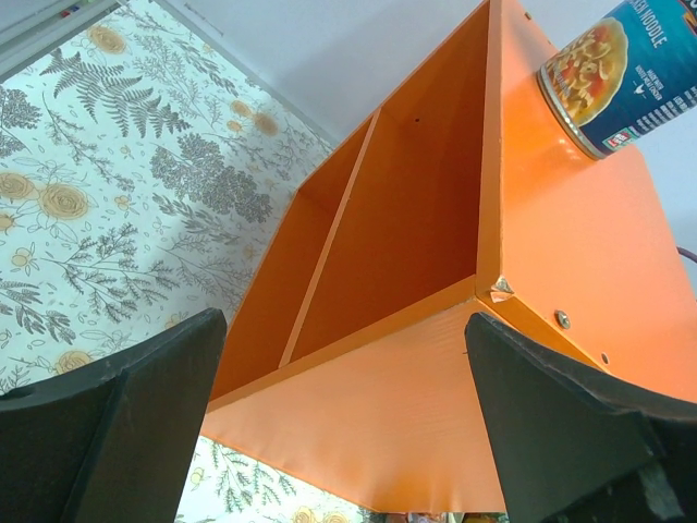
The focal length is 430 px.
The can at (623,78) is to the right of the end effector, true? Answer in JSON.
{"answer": true}

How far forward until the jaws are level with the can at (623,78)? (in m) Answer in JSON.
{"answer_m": 0.173}

